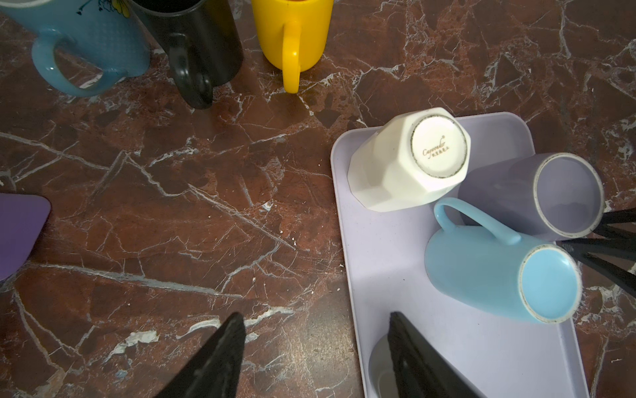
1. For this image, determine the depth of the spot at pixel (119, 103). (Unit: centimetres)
The camera is 25.7 centimetres from the spot at pixel (119, 103).
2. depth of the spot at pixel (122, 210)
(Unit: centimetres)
Its depth is about 24.6 centimetres.
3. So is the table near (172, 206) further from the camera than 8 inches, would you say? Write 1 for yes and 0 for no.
1
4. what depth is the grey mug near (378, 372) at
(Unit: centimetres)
Roughly 24.0 centimetres.
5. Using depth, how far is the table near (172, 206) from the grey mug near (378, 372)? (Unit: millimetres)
Best guess: 284 millimetres.
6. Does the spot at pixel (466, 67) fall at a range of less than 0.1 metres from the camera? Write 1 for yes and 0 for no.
0
